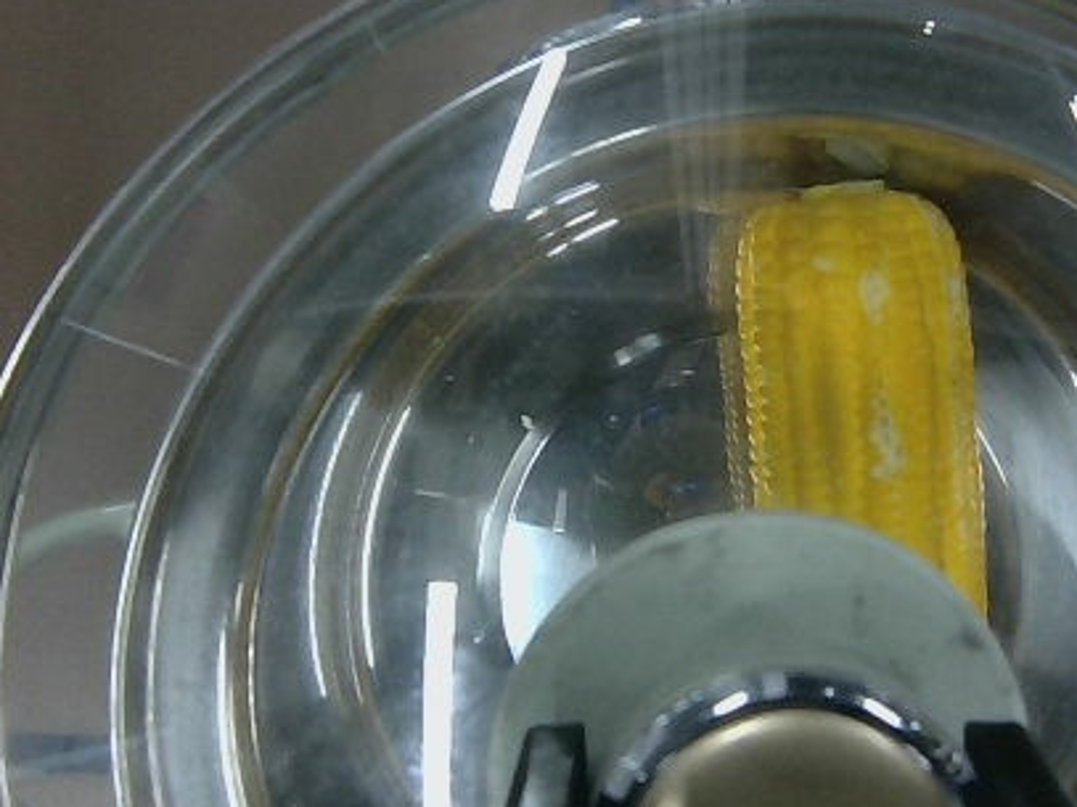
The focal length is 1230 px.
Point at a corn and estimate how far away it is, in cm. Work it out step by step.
Location: (850, 387)
Opposite edges: (732, 408), (973, 393)
Apparent size = √((973 − 732)² + (408 − 393)²) = 241 px
Real size ≈ 5.0 cm
Distance = focal length × real size ÷ apparent size = 1230 × 5.0 ÷ 241 = 25.5 cm
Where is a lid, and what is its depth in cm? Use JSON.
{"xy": [379, 361], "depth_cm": 21.6}
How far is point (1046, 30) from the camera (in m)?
0.199
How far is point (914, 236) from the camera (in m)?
0.245
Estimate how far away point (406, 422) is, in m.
0.227
